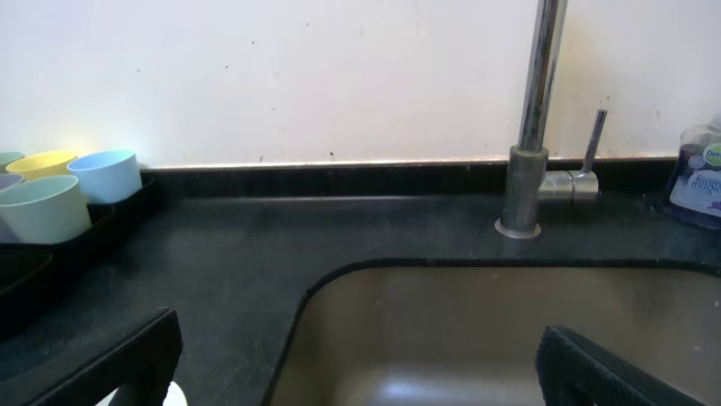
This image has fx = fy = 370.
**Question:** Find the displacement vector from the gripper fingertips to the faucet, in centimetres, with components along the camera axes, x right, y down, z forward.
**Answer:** (17.9, -5.7, 27.7)

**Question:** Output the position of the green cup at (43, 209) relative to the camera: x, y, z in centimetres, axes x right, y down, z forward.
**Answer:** (-32.2, 0.3, 37.4)

